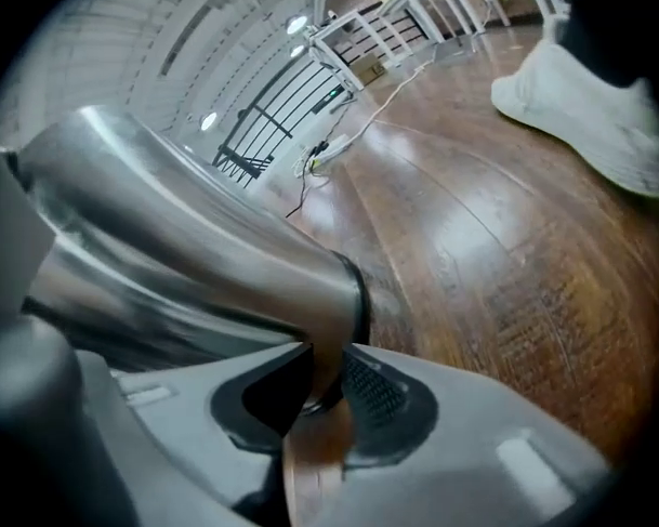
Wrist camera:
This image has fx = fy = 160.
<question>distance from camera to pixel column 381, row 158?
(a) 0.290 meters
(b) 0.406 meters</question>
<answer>(a)</answer>
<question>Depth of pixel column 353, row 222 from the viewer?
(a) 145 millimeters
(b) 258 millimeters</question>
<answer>(b)</answer>
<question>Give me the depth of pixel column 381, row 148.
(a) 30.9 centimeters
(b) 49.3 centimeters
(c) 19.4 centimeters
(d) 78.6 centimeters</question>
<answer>(a)</answer>
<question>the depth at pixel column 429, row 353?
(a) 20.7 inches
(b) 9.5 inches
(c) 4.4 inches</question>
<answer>(c)</answer>
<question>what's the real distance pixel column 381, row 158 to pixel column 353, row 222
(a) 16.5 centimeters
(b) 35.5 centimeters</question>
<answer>(a)</answer>
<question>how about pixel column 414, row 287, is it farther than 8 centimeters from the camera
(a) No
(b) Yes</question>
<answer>(b)</answer>
